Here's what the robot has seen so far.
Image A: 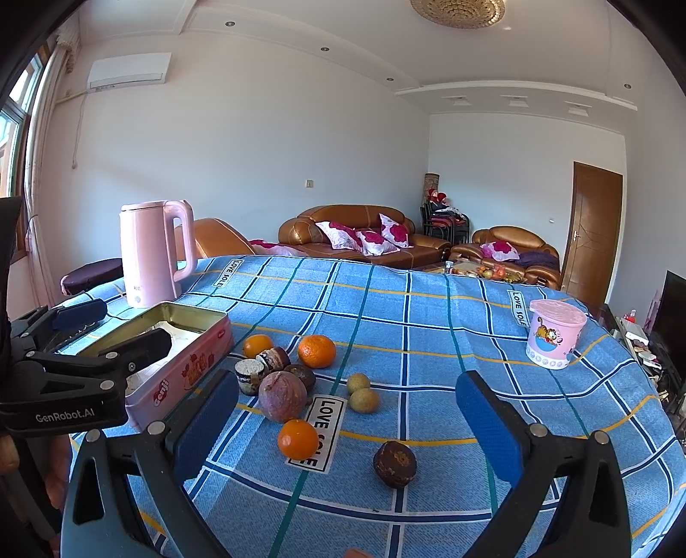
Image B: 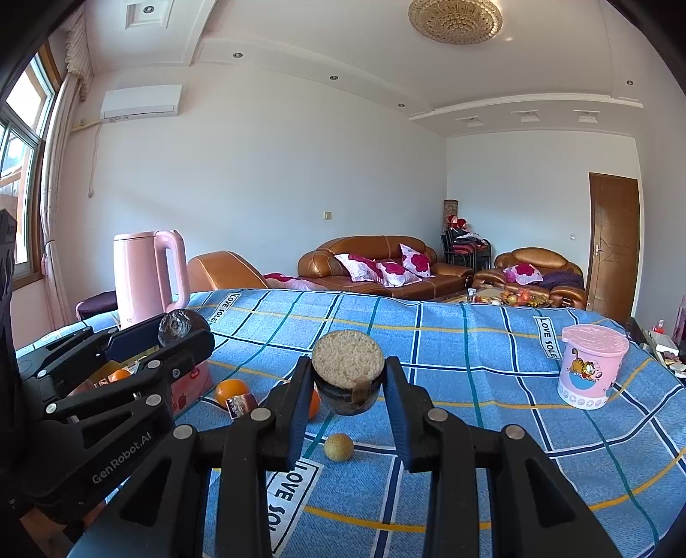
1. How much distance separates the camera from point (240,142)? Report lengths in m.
2.11
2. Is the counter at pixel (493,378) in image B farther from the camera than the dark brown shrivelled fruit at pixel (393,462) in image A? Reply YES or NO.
YES.
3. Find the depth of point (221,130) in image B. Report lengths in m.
1.96
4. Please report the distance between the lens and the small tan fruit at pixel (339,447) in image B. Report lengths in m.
0.19
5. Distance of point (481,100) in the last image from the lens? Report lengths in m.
2.53
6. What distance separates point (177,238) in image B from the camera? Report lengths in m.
0.42
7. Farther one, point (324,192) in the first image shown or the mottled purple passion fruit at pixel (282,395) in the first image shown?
point (324,192) in the first image shown
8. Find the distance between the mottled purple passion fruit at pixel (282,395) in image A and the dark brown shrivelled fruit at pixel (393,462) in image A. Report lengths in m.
0.11
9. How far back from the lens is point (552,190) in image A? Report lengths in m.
2.80
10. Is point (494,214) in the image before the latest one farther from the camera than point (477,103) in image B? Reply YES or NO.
YES.
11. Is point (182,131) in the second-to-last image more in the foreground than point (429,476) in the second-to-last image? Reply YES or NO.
NO.
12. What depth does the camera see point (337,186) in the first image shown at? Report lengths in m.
3.05
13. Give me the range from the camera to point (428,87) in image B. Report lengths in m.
2.53
